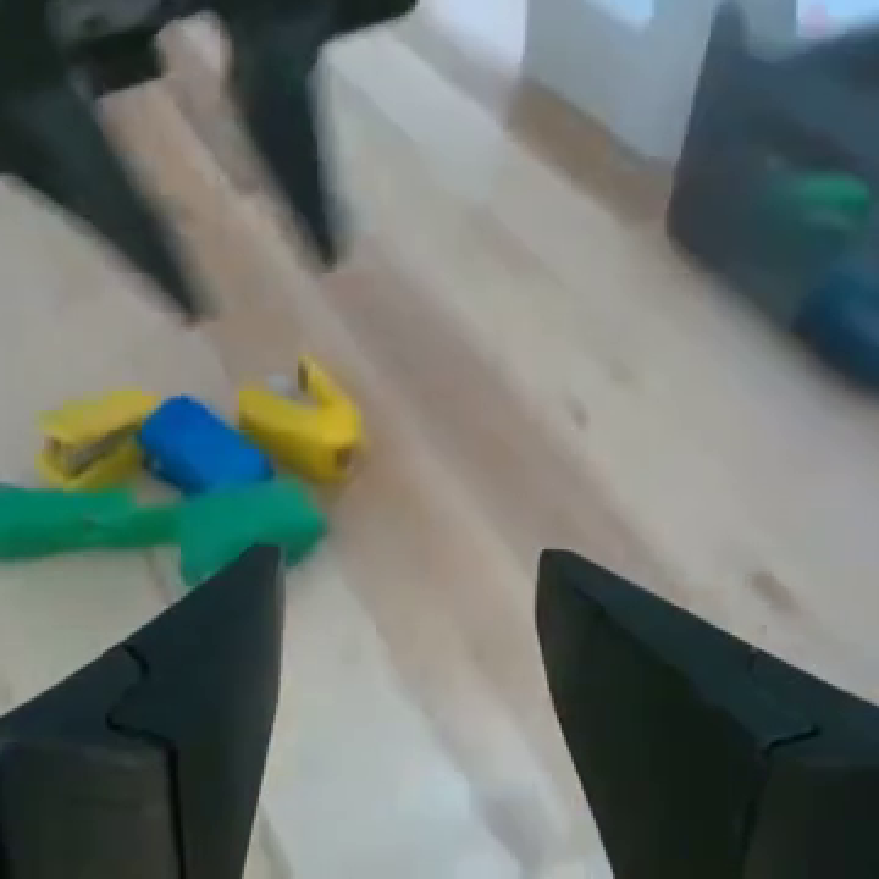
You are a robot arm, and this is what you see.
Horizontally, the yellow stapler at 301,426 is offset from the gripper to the left.
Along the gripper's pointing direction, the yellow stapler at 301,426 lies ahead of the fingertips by 11.9 cm.
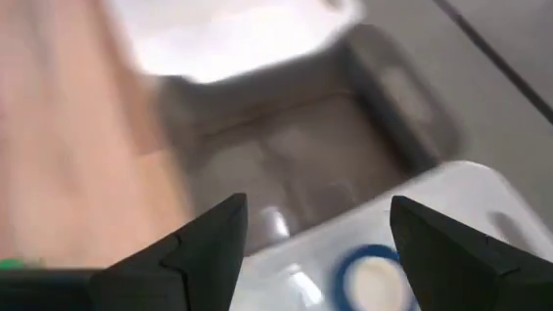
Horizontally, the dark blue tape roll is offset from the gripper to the right.
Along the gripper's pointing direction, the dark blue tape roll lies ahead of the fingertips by 8.5 cm.
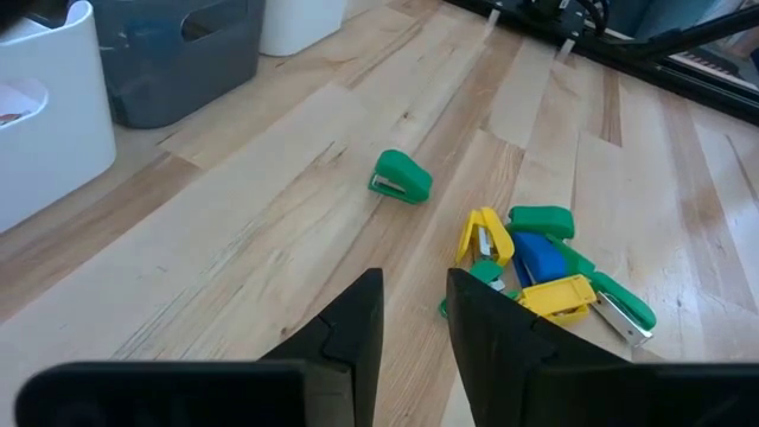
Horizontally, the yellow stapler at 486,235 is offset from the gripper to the right.
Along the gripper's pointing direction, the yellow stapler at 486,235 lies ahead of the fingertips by 11.1 cm.
